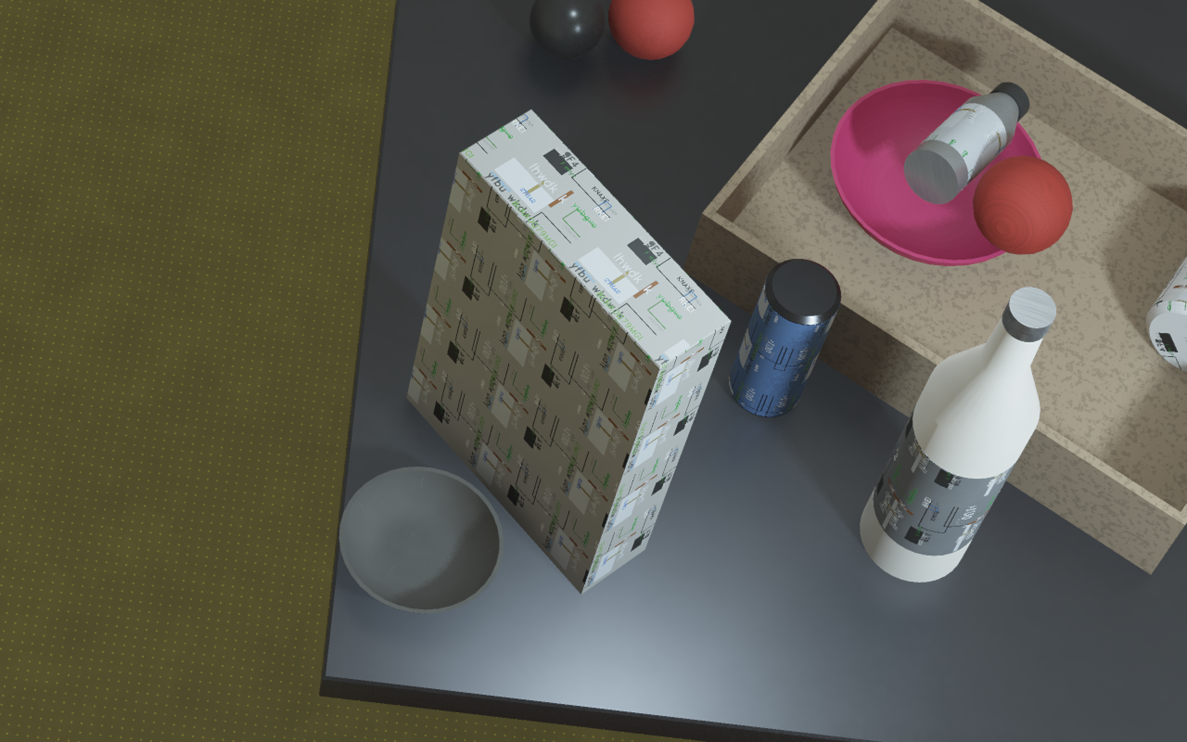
Please report the distance between the lens and the spot at (760, 628). Answer in meters. The camera is 2.10 metres from the spot at (760, 628).
Would you say the spot at (319, 601) is behind the can @ (784, 337), depth-wise, from the camera's view? Answer yes or no. Yes
Determine whether the spot at (1129, 331) or the spot at (719, 323) is closer to the camera. The spot at (719, 323), by the look of it.
5 metres — is the spot at (325, 471) closer than that to the camera? Answer yes or no. Yes
which of the spot at (1105, 380) and the box @ (561, 350) does the camera see from farther away Probably the spot at (1105, 380).
What's the camera's distance to the bottle @ (958, 447), in meters? Maybe 1.99 metres.
I'd like the distance from the camera to the spot at (450, 265). Answer in meters. About 1.99 metres.
Estimate the true distance between the bottle @ (958, 447) and the can @ (784, 337). Answer in meters. Close to 0.17 metres.
